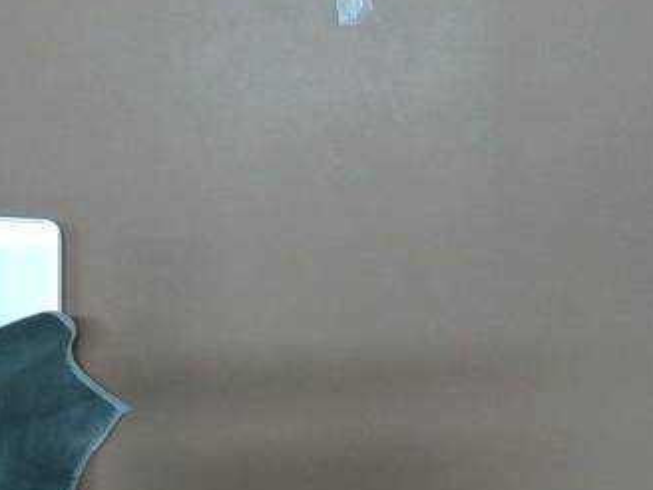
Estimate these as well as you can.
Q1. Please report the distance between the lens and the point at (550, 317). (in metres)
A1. 0.54 metres.

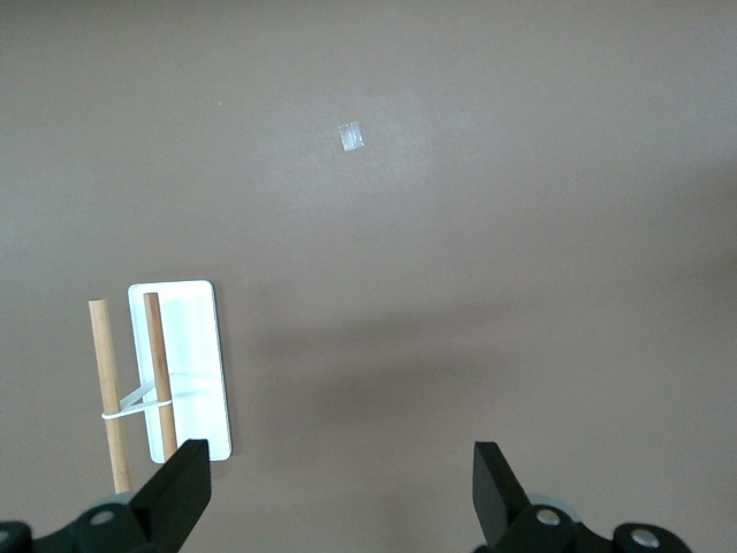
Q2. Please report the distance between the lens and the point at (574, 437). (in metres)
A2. 0.59 metres.

